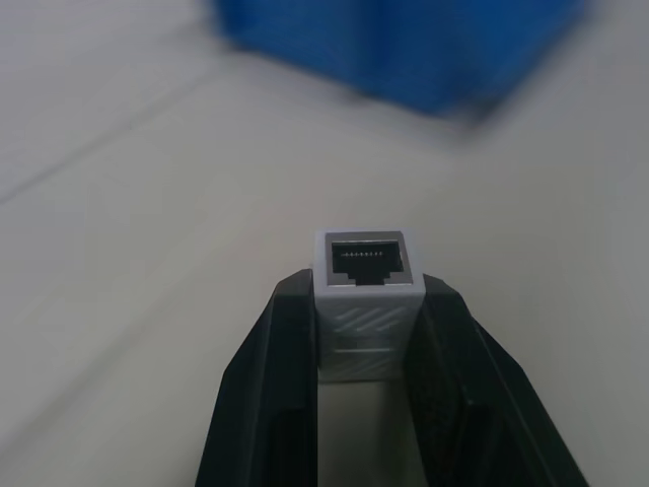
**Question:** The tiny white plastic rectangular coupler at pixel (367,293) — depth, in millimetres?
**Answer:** It's roughly 74 millimetres from the lens.

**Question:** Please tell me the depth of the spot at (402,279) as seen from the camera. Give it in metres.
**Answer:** Around 0.076 metres.

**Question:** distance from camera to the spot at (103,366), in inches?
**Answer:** Somewhere near 4.0 inches.

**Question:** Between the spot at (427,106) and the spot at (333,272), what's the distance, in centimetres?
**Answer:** ~10.6 centimetres

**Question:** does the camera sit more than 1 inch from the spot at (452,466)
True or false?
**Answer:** true

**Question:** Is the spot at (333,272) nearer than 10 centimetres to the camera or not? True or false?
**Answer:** true

